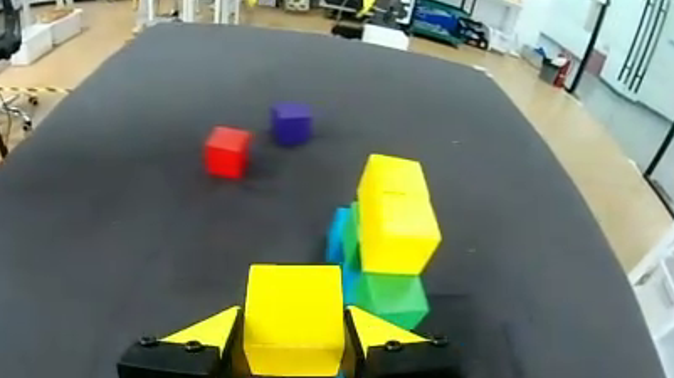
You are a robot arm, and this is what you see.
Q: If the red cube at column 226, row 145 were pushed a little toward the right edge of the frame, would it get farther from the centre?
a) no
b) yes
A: a)
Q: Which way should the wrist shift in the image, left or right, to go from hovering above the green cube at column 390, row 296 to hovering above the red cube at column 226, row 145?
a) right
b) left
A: b)
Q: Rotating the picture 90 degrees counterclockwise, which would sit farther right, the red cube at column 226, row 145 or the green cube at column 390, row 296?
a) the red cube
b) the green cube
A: b)
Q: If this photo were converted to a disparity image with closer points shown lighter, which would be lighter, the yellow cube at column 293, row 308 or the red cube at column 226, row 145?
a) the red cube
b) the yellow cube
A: b)
